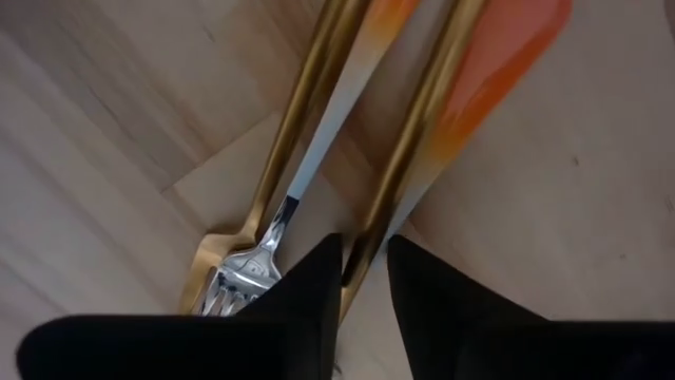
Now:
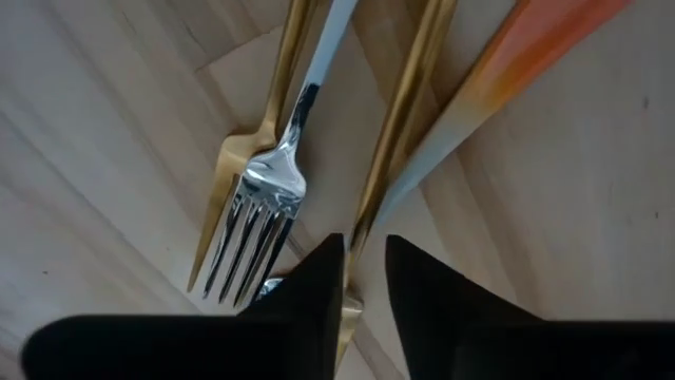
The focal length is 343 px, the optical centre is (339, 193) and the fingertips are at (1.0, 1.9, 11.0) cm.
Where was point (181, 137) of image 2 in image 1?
[158, 246]
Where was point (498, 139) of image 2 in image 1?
[450, 210]
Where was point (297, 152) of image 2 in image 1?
[277, 249]
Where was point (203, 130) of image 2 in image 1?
[177, 238]
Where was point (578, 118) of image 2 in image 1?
[517, 181]
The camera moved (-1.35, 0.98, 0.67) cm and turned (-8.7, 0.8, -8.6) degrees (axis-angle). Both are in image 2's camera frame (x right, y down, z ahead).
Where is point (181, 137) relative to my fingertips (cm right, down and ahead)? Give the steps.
Same point in image 1: (158, 246)
Lens distortion: small
With the camera's turn undone = (158, 246) rotated by (8.7, -0.8, 8.6) degrees = (151, 166)
Disparity in x = 151 - 181 = -30 px
Pixels from centre = 151 - 339 = -188 px
Depth = (focal length * move right - pixels from centre * move ahead) / disparity = (343 * (-1.35) - (-188) * 0.67) / (-30) = (-463.05 - (-125.96)) / (-30) = -337.09 / (-30) = 11.2 cm
Right of the camera = (x - centre x) * depth / focal length = (181 - 339) * 11.2 / 343 = -5.2 cm
Down from the camera = (y - centre y) * depth / focal length = (137 - 193) * 11.2 / 343 = -1.8 cm
From the fingertips = (right, down, depth) - fingertips = (-5.2, -1.8, 11.2) - (1.0, 1.9, 11.0) = (-6.2, -3.7, 0.2) cm
Is that point where the fingertips would close? no
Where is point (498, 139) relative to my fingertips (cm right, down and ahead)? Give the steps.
Same point in image 1: (450, 210)
Lens distortion: small
With the camera's turn undone = (450, 210) rotated by (8.7, -0.8, 8.6) degrees = (445, 174)
Disparity in x = 445 - 498 = -53 px
Pixels from centre = 445 - 339 = 106 px
Depth = (focal length * move right - pixels from centre * move ahead) / disparity = (343 * (-1.35) - 106 * 0.67) / (-53) = (-463.05 - 71.02) / (-53) = -534.07 / (-53) = 10.1 cm
Right of the camera = (x - centre x) * depth / focal length = (498 - 339) * 10.1 / 343 = 4.7 cm
Down from the camera = (y - centre y) * depth / focal length = (139 - 193) * 10.1 / 343 = -1.6 cm
From the fingertips = (right, down, depth) - fingertips = (4.7, -1.6, 10.1) - (1.0, 1.9, 11.0) = (3.7, -3.5, -0.9) cm
Is that point where the fingertips would close? no
